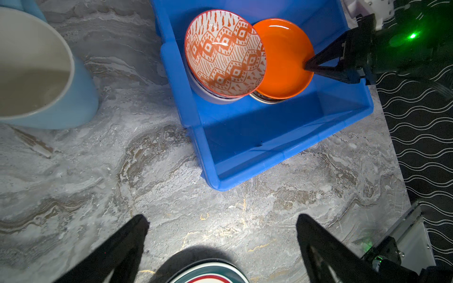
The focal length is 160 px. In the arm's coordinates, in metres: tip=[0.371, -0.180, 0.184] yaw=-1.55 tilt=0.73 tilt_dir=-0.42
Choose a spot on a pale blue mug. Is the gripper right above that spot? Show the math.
Pale blue mug: at (36, 54)
Spot straight below the gripper: (182, 186)
Offset right in the image ~ -0.168 m
Offset up in the image ~ 0.145 m
Image right, in the arm's axes = (cos(yaw), sin(yaw)) = (cos(-1.55), sin(-1.55)) = (0.021, -1.000)
Image up, in the arm's axes = (-sin(yaw), cos(yaw)) = (1.000, 0.021)
Move = offset right * image right + offset up * image up = -0.168 * (0.021, -1.000) + 0.145 * (1.000, 0.021) = (0.141, 0.171) m
Target = tip + move = (0.371, -0.180) + (0.141, 0.171) = (0.512, -0.009) m
Distance to move = sqrt(0.141**2 + 0.171**2) = 0.222 m
Lined up (within 0.02 m)? 0.222 >= 0.02, so no
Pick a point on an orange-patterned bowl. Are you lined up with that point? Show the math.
Orange-patterned bowl: at (224, 49)
Spot straight below the gripper: (182, 186)
Offset right in the image ~ 0.051 m
Offset up in the image ~ 0.203 m
Image right, in the arm's axes = (cos(yaw), sin(yaw)) = (cos(-1.55), sin(-1.55)) = (0.021, -1.000)
Image up, in the arm's axes = (-sin(yaw), cos(yaw)) = (1.000, 0.021)
Move = offset right * image right + offset up * image up = 0.051 * (0.021, -1.000) + 0.203 * (1.000, 0.021) = (0.204, -0.047) m
Target = tip + move = (0.371, -0.180) + (0.204, -0.047) = (0.575, -0.227) m
Distance to move = sqrt(0.204**2 + (-0.047)**2) = 0.209 m
Lined up (within 0.02 m)? 0.209 >= 0.02, so no
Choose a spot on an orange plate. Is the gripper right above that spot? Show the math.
Orange plate: at (288, 47)
Spot straight below the gripper: (182, 186)
Offset right in the image ~ 0.198 m
Offset up in the image ~ 0.252 m
Image right, in the arm's axes = (cos(yaw), sin(yaw)) = (cos(-1.55), sin(-1.55)) = (0.021, -1.000)
Image up, in the arm's axes = (-sin(yaw), cos(yaw)) = (1.000, 0.021)
Move = offset right * image right + offset up * image up = 0.198 * (0.021, -1.000) + 0.252 * (1.000, 0.021) = (0.256, -0.193) m
Target = tip + move = (0.371, -0.180) + (0.256, -0.193) = (0.627, -0.373) m
Distance to move = sqrt(0.256**2 + (-0.193)**2) = 0.321 m
Lined up (within 0.02 m)? 0.321 >= 0.02, so no
